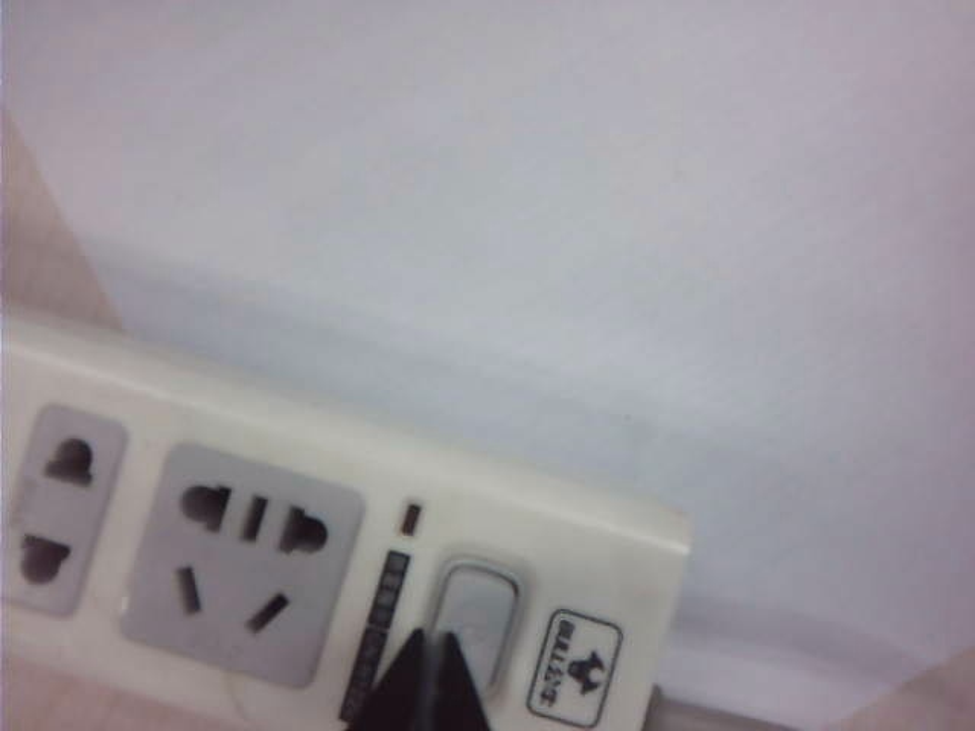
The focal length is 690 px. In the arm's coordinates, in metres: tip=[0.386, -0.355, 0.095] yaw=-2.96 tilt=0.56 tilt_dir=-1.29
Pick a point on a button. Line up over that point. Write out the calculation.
Button: at (479, 597)
Where the gripper would land: (451, 602)
Error right in the picture ≈ 0.004 m
Error up in the picture ≈ 0.001 m
Picture right, in the arm's axes = (cos(yaw), sin(yaw)) = (cos(-2.96), sin(-2.96)) = (-0.984, -0.181)
Picture up, in the arm's axes = (-sin(yaw), cos(yaw)) = (0.181, -0.984)
Move = error right × picture right + error up × picture up = 0.004 × (-0.984, -0.181) + 0.001 × (0.181, -0.984) = (-0.004, -0.002) m
New position = tip + move = (0.386, -0.355) + (-0.004, -0.002) = (0.382, -0.357) m
Distance to move = √((-0.004)² + (-0.002)²) = 0.004 m
Lined up before the move (within 0.02 m)? 0.004 < 0.02, so yes
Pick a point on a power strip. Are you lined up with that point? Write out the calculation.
Power strip: at (229, 547)
Where the gripper would land: (451, 602)
Error right in the picture ≈ -0.037 m
Error up in the picture ≈ 0.009 m
Picture right, in the arm's axes = (cos(yaw), sin(yaw)) = (cos(-2.96), sin(-2.96)) = (-0.984, -0.181)
Picture up, in the arm's axes = (-sin(yaw), cos(yaw)) = (0.181, -0.984)
Move = error right × picture right + error up × picture up = -0.037 × (-0.984, -0.181) + 0.009 × (0.181, -0.984) = (0.038, -0.002) m
New position = tip + move = (0.386, -0.355) + (0.038, -0.002) = (0.424, -0.357) m
Distance to move = √(0.038² + (-0.002)²) = 0.038 m
Lined up (within 0.02 m)? 0.038 ≥ 0.02, so no
